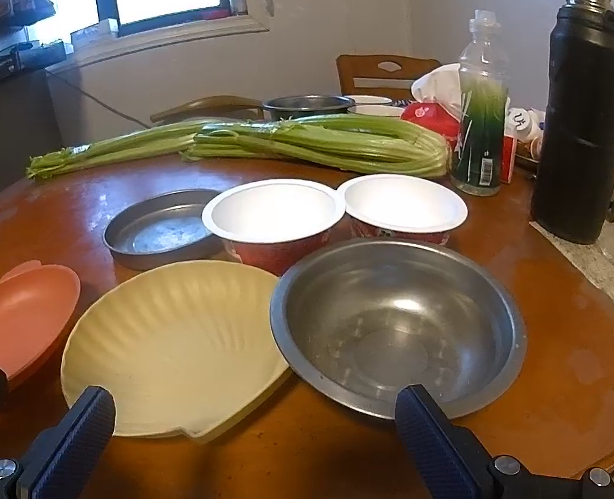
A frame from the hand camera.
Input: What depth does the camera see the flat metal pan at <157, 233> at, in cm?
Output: 35.9 cm
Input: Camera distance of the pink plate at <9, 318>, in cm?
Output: 23.3 cm
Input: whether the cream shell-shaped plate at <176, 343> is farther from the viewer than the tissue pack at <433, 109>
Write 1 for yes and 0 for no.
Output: 0
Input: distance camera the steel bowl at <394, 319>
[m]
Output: 0.244 m
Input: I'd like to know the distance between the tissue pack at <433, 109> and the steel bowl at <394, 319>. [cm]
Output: 38.8 cm
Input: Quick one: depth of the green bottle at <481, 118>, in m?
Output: 0.385 m
